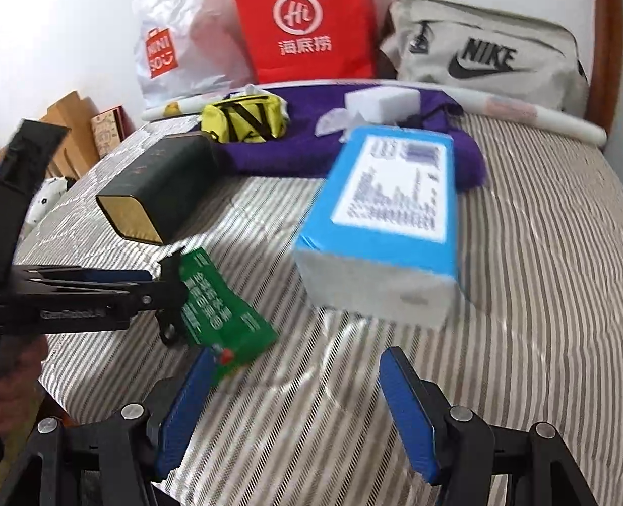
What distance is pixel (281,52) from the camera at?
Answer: 48.3 centimeters
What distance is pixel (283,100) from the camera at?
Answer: 43.6 centimeters
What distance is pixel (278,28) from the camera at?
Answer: 44.7 centimeters
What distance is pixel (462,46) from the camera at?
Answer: 35.6 centimeters
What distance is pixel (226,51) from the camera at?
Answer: 49.4 centimeters
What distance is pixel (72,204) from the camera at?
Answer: 39.9 centimeters
